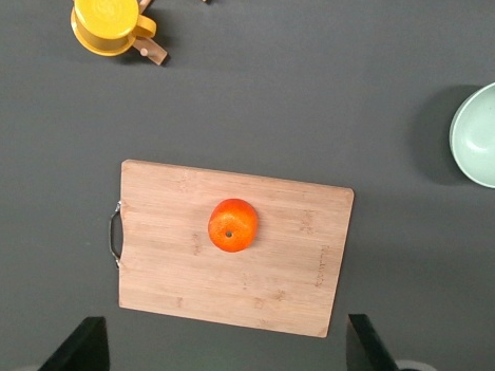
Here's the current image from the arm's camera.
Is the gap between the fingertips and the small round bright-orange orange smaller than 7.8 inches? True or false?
false
